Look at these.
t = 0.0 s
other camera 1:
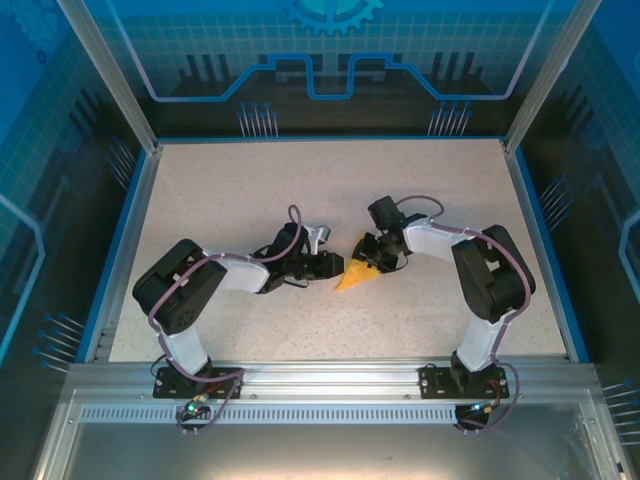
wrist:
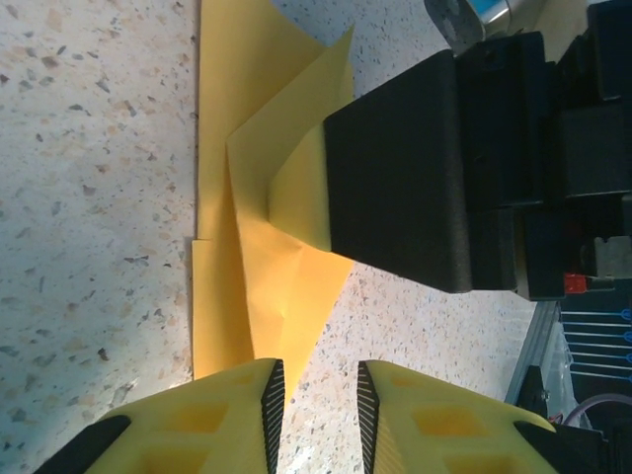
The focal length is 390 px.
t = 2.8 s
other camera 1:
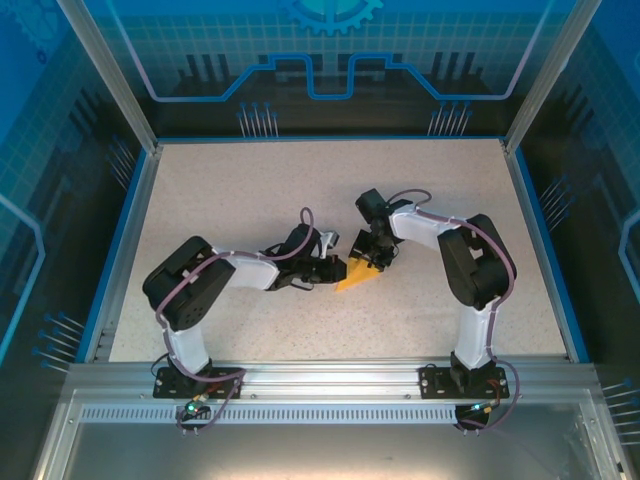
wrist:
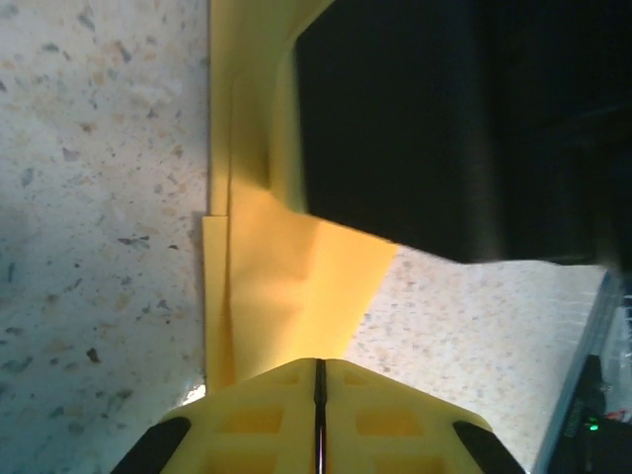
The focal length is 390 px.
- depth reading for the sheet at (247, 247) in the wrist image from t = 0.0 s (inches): 5.5
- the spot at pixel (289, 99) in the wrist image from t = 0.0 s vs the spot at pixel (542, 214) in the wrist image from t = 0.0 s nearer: spot at pixel (542, 214) in the wrist image from t = 0.0 s
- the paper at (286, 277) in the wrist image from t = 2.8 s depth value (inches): 4.7
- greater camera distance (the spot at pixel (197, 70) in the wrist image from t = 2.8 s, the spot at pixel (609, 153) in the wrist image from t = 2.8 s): spot at pixel (197, 70) in the wrist image from t = 2.8 s
